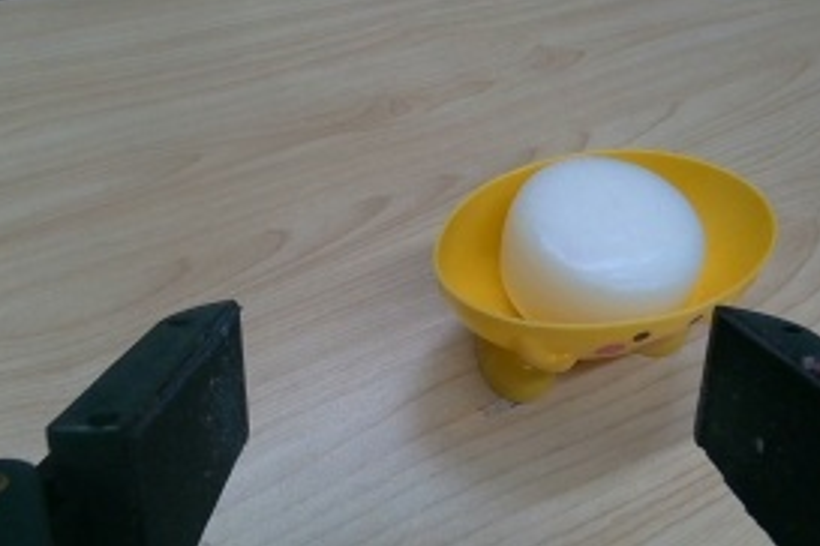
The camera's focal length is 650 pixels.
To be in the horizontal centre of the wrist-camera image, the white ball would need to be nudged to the left.
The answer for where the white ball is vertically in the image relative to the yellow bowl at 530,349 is up.
